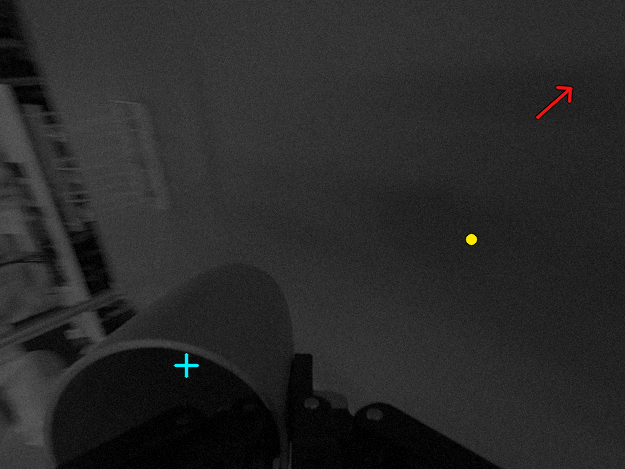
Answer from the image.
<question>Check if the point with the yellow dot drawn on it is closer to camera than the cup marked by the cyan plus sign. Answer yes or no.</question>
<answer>no</answer>
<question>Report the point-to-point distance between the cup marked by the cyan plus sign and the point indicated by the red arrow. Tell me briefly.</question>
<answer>0.296m or so.</answer>
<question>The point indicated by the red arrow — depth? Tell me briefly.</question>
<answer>Around 0.253m.</answer>
